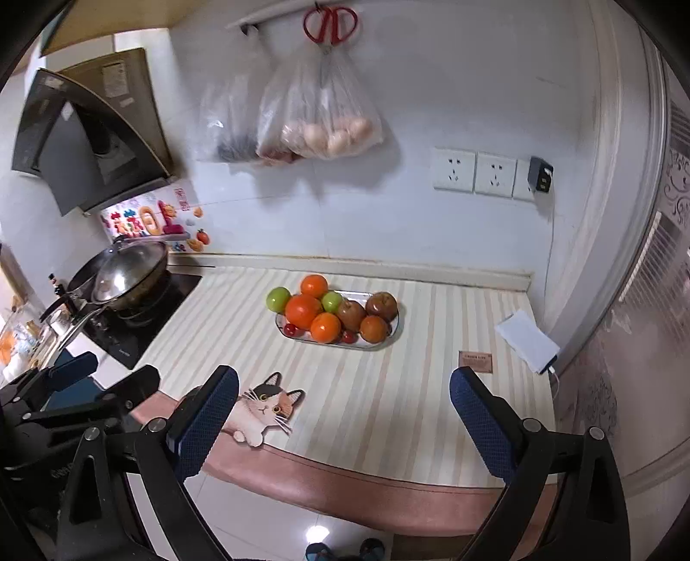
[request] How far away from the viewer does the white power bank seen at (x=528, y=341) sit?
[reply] roughly 46.9 cm
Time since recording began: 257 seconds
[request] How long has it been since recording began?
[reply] 257 seconds
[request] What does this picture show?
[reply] A robot's two grippers face a kitchen counter with a striped mat, a tray of fruit, a cat picture and a white device, with a stove and pan to the left.
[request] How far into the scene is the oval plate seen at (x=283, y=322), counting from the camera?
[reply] roughly 59.6 cm
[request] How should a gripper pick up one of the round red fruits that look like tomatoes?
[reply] Gently, with a light grip
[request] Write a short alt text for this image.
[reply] Robot grippers reach over a striped kitchen counter holding a tray of colourful fruit.
